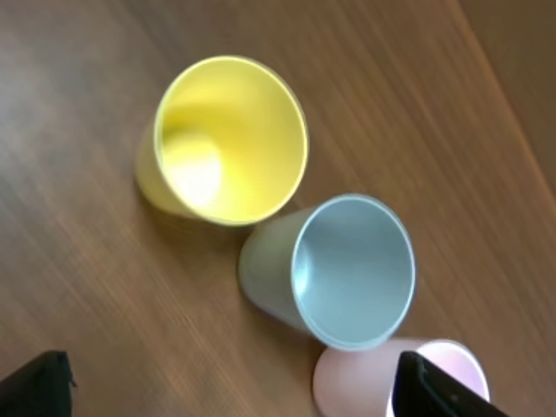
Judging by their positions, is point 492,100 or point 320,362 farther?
point 492,100

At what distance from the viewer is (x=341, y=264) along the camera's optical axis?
0.300 meters

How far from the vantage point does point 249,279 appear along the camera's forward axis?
0.288 metres

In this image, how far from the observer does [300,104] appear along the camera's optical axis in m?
0.339

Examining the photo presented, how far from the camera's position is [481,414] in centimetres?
7.0

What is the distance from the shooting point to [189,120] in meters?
0.290

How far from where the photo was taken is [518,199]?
1.453ft

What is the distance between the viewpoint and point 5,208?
0.797ft

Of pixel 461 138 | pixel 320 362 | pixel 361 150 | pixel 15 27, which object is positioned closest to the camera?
pixel 15 27

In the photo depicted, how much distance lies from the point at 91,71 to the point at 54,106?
0.098ft

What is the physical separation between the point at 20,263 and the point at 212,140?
0.431 ft

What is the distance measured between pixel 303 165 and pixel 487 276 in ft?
0.834

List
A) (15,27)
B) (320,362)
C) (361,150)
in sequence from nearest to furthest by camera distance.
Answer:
(15,27), (320,362), (361,150)

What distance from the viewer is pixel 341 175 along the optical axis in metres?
0.351

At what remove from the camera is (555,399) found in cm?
44.2

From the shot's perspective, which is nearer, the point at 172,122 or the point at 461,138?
the point at 172,122

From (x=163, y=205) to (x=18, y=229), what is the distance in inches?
3.09

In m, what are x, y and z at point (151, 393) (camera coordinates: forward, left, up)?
(0.272, 0.073, -0.107)

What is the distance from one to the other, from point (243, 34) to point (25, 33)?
136 millimetres

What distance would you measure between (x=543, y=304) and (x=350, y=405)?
0.844 ft

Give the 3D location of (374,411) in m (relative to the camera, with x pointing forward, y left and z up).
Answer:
(0.260, -0.050, -0.108)

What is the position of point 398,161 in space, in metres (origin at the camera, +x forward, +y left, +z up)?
(0.378, -0.091, 0.036)
